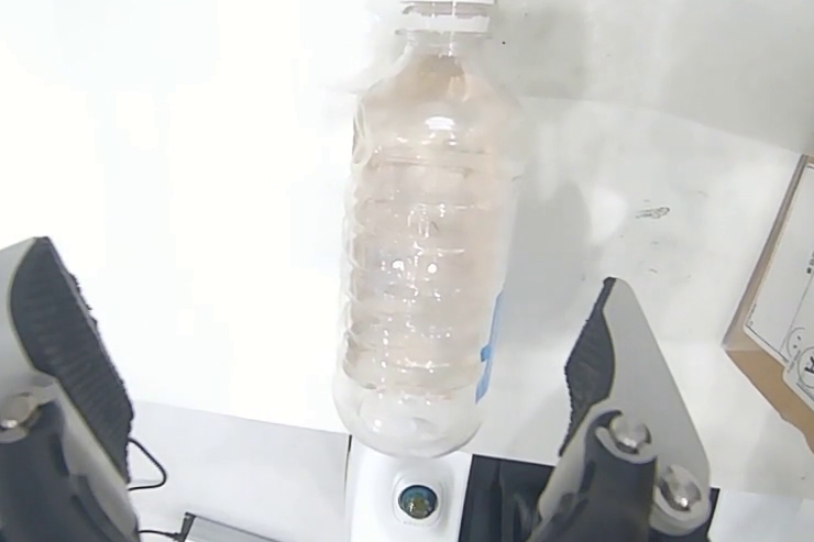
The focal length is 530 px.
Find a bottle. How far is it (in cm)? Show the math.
Location: (437, 136)
Edge pixels: (348, 202), (512, 217)
Apparent size = √((512 - 348)² + (217 - 202)²) = 165 px
True size ≈ 5.8 cm
Depth = focal length · true size / apparent size = 530 · 5.8 / 165 = 18.6 cm
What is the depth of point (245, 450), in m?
1.121
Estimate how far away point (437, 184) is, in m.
0.173
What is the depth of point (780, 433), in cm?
25.7
